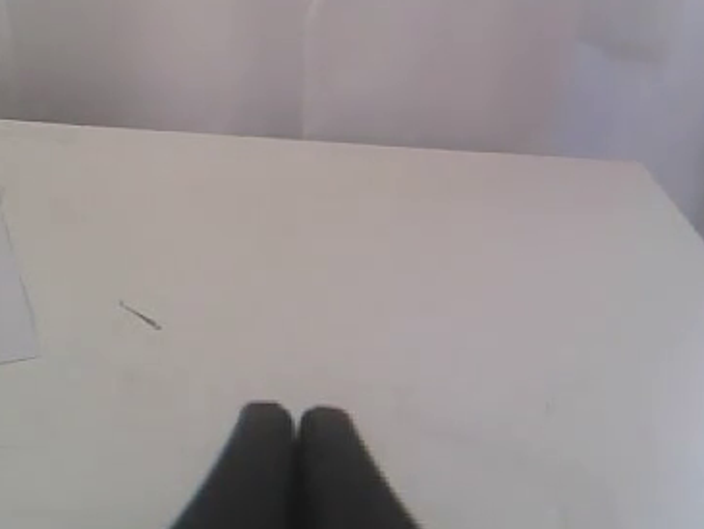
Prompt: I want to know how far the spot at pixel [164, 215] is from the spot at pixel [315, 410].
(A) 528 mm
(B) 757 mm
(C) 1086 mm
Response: A

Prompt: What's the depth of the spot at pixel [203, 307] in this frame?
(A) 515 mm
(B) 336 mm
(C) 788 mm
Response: A

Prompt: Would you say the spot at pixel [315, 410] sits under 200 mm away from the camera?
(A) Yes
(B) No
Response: A

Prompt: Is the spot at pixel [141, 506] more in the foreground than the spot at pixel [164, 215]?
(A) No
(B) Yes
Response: B

